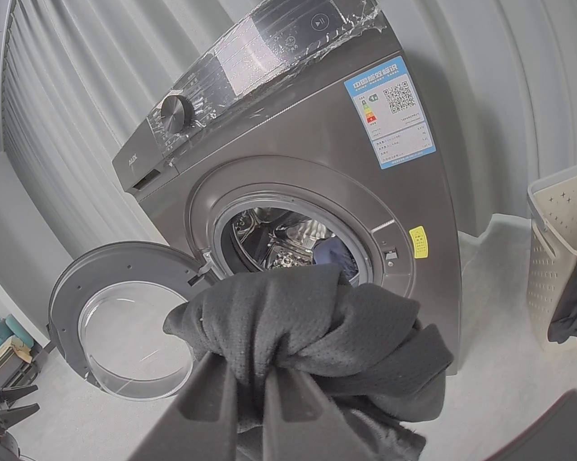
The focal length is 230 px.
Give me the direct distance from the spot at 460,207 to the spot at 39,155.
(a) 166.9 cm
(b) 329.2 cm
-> b
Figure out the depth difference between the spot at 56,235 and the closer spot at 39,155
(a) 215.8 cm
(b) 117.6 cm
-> b
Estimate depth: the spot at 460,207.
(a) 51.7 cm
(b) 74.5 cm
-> b
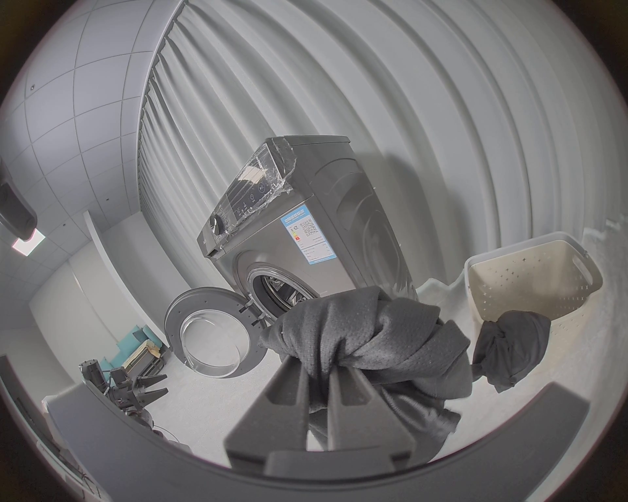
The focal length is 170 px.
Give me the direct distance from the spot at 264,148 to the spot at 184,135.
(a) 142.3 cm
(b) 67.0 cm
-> a
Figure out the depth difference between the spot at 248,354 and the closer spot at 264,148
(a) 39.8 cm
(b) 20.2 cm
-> a
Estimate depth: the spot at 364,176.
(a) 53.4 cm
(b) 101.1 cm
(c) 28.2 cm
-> a
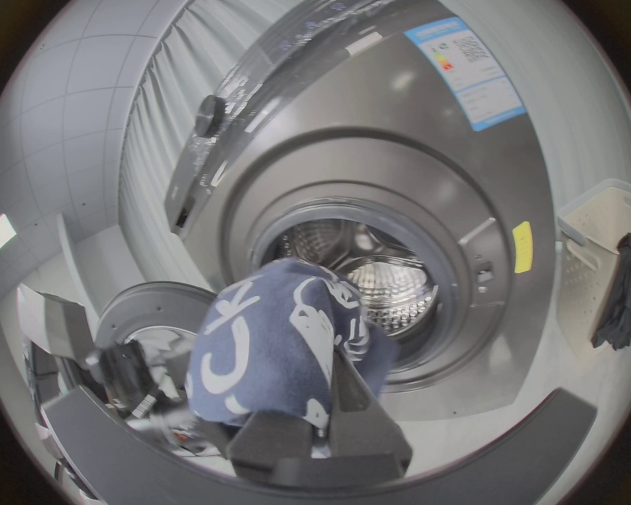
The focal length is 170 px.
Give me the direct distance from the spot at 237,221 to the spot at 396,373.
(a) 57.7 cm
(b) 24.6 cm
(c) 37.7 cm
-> c
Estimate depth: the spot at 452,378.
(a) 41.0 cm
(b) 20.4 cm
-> b
